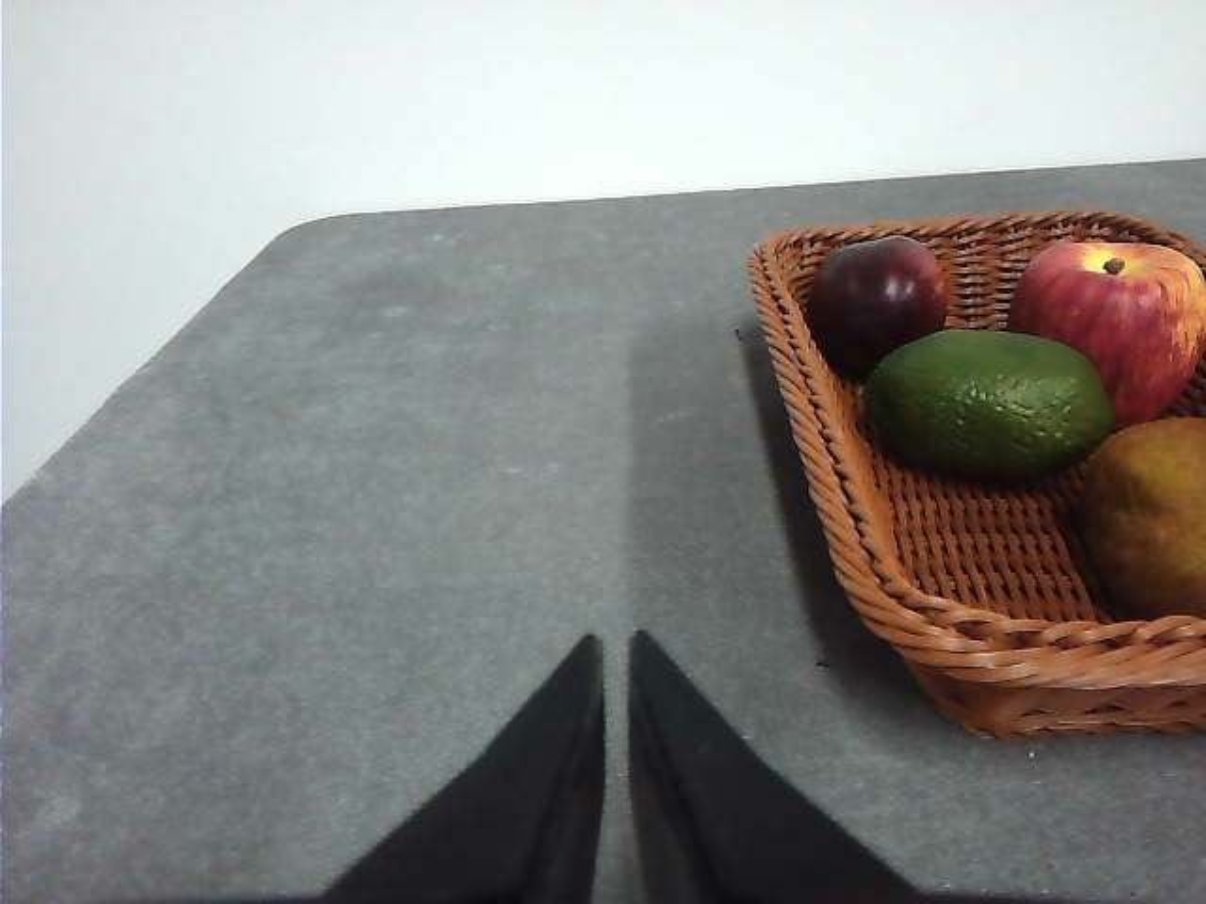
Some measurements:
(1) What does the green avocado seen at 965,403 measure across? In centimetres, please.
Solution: Somewhere near 5.4 centimetres.
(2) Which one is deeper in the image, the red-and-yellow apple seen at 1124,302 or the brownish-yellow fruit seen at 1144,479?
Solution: It would be the red-and-yellow apple.
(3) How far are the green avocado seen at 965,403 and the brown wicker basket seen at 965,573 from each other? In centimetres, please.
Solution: It comes to 5.8 centimetres.
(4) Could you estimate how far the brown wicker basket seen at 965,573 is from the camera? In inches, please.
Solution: Approximately 11.1 inches.
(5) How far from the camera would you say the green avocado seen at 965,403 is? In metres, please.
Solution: The depth is 0.296 metres.
